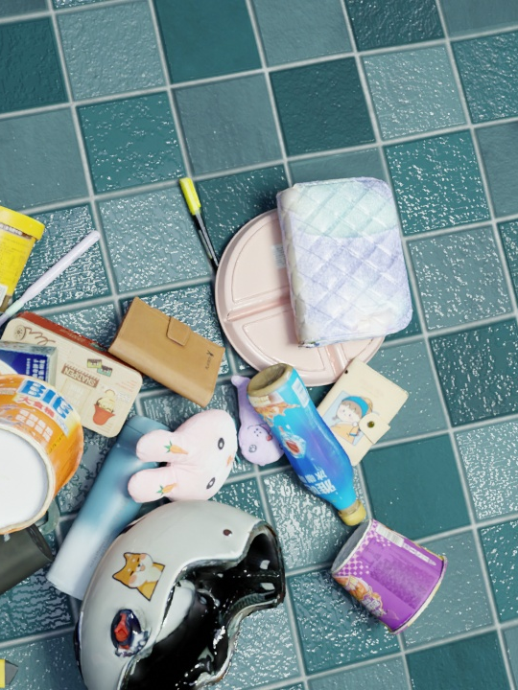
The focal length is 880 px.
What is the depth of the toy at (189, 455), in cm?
100.5
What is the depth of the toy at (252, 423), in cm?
106.4
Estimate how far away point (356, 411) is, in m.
1.060
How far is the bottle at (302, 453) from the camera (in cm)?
103.8
